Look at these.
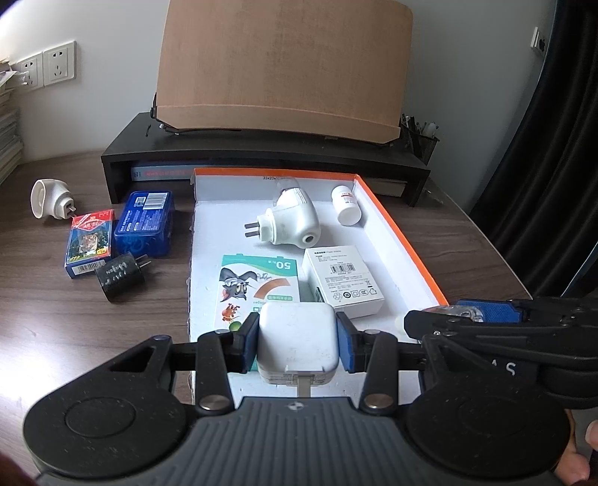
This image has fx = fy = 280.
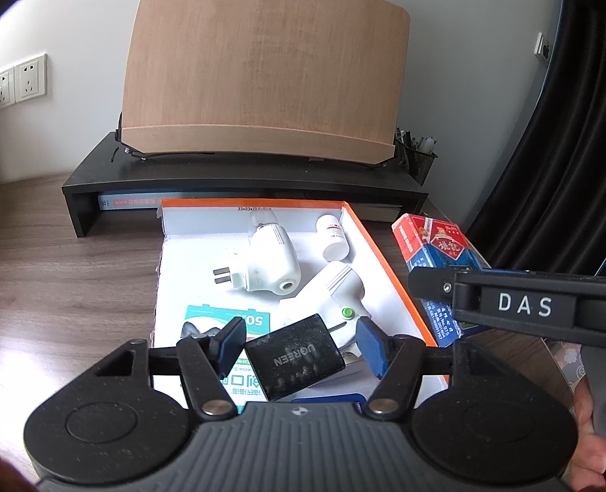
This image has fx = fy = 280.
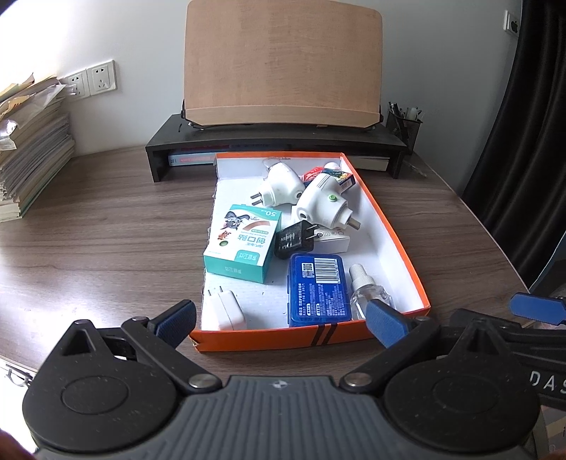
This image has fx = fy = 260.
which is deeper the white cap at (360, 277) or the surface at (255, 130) the surface at (255, 130)
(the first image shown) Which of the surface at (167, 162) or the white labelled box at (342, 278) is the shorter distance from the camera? the white labelled box at (342, 278)
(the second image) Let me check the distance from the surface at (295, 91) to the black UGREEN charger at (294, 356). around 13 inches
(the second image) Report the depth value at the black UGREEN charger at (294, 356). around 5 inches
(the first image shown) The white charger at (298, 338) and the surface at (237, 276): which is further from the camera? the surface at (237, 276)
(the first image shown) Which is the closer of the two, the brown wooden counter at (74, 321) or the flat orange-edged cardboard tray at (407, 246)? the brown wooden counter
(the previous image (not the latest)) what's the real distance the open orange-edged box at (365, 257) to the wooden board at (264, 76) around 10 inches
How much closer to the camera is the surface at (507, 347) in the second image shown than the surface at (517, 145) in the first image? 11 inches
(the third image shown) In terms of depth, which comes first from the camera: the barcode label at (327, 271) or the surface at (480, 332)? the surface at (480, 332)
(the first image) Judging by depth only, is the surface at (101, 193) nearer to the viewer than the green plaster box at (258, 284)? nope
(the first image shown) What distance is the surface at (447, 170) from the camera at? around 27 inches
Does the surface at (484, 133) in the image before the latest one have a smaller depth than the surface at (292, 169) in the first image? nope
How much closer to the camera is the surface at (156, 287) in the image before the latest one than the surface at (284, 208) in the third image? 5 inches
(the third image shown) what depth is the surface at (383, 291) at around 10 inches
